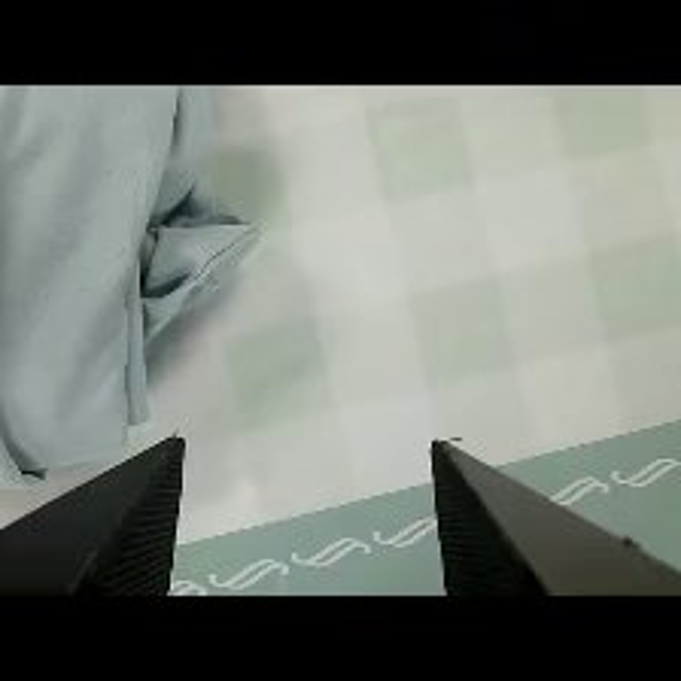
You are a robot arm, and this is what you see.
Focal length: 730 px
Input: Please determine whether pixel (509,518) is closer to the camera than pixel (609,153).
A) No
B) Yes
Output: B)
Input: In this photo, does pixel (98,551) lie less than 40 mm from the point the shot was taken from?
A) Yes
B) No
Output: B)
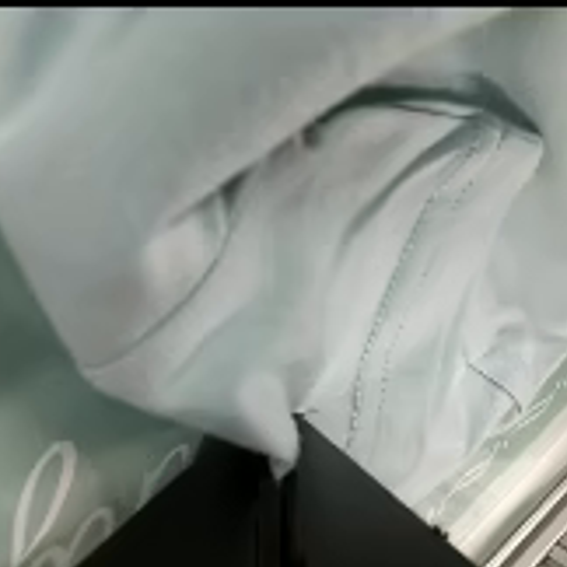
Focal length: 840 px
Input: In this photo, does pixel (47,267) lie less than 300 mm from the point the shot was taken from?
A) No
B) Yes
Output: B)
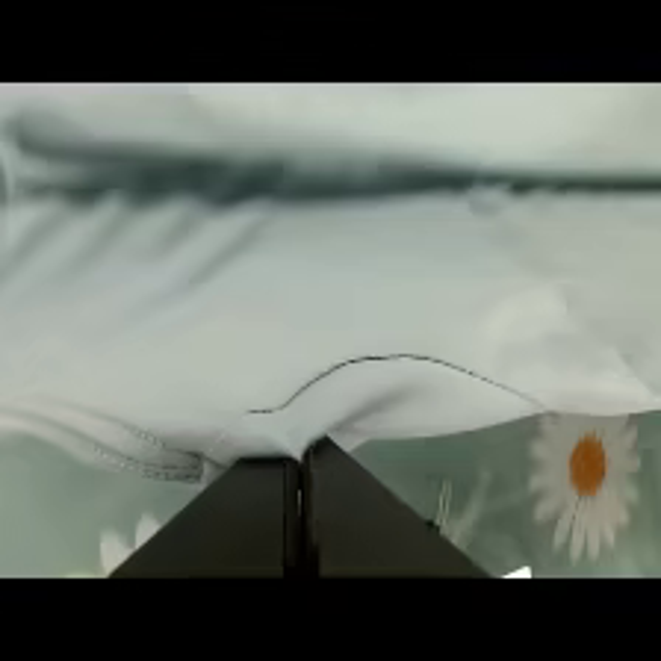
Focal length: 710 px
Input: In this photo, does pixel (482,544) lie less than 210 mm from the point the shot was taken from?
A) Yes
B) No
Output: B)
